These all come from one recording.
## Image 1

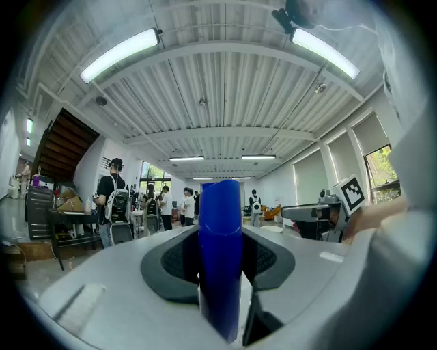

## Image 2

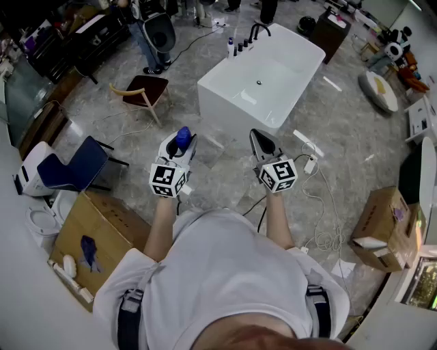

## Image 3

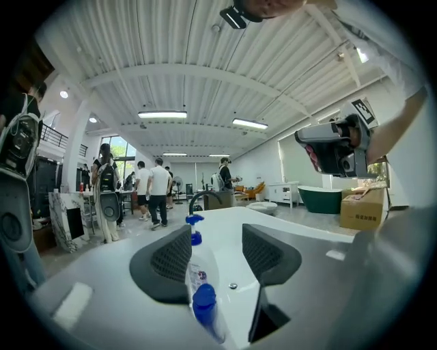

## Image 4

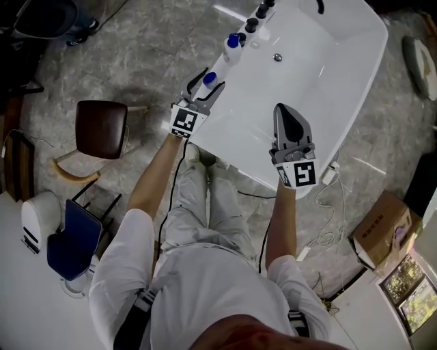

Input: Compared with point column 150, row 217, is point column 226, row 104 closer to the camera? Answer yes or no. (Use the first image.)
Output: yes
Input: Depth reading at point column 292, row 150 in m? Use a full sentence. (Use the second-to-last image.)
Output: From the lens, point column 292, row 150 is about 3.3 metres away.
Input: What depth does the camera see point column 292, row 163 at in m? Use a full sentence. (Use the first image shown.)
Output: The range from the camera to point column 292, row 163 is 3.7 metres.
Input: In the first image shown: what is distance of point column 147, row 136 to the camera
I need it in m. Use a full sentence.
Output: Measured from the camera, point column 147, row 136 is 2.3 metres away.
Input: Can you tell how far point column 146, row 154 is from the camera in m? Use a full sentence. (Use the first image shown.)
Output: From the lens, point column 146, row 154 is about 3.3 metres away.
